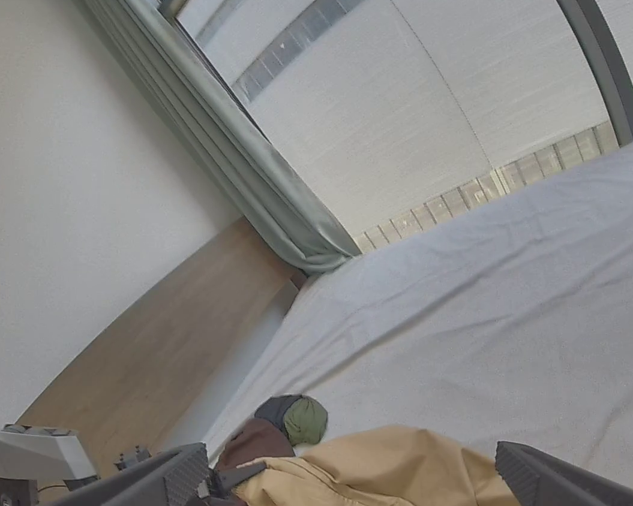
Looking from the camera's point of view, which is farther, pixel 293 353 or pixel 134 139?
pixel 134 139

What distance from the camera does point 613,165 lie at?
70.3cm

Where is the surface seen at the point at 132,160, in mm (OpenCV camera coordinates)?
(-840, -431, 1313)

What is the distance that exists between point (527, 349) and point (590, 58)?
3.670 ft

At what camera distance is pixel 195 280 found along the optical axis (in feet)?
4.081

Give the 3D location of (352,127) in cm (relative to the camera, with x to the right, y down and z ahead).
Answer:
(14.7, -54.7, 130.8)

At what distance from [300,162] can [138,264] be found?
2.771 feet

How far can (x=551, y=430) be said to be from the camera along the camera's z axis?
30.9cm

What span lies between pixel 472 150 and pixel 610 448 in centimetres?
116.6

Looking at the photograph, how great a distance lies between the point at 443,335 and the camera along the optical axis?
641 millimetres

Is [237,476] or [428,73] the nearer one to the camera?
[237,476]

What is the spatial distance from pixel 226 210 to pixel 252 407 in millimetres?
992

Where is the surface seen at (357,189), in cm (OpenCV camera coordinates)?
(18.6, -30.0, 143.9)

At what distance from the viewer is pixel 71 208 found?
1.050 m

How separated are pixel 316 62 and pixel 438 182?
730 millimetres

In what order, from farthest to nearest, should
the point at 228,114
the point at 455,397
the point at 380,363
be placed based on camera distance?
the point at 228,114
the point at 380,363
the point at 455,397

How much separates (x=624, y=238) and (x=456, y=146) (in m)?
0.809

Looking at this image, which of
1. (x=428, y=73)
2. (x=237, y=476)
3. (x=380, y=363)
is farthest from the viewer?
(x=428, y=73)

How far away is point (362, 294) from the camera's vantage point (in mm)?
1101

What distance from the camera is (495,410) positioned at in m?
0.402

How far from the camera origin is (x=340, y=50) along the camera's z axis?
116.9cm

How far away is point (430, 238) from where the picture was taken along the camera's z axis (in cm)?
114.5
